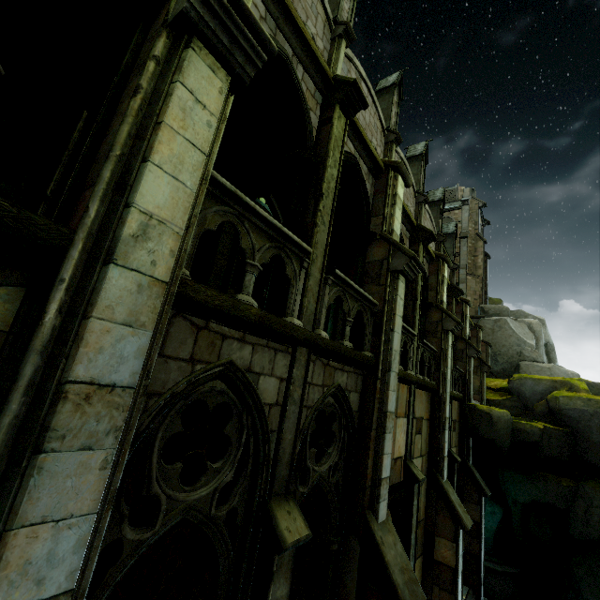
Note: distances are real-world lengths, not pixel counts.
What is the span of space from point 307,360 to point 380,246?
13.6 feet

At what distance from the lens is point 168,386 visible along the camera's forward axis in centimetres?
312

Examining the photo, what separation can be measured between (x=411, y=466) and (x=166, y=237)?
9.25 metres

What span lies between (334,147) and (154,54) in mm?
3876

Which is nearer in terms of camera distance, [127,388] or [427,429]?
[127,388]

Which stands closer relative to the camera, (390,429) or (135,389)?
(135,389)

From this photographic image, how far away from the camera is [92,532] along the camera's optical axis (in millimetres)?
2172

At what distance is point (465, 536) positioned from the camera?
14.1 meters

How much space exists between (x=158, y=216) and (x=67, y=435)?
175cm

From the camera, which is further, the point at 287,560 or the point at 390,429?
the point at 390,429

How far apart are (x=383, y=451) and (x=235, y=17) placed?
285 inches

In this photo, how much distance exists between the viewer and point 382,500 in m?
6.21

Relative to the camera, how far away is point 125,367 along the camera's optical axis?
2.32 m

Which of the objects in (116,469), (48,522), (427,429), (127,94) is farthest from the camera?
(427,429)

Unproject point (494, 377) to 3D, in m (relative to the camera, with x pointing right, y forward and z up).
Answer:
(16.41, 25.31, -6.53)

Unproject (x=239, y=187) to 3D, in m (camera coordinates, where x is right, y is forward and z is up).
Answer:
(-1.51, 7.49, 2.80)

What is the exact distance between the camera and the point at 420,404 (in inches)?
404

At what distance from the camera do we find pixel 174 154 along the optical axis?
8.85 feet

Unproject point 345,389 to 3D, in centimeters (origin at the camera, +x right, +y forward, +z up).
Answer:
(93, 612, -183)

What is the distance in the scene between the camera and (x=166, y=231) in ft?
8.57

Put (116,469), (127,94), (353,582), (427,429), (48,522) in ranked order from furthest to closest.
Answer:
(427,429), (353,582), (127,94), (116,469), (48,522)

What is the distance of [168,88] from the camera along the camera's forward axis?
274cm

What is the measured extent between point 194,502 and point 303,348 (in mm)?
2495
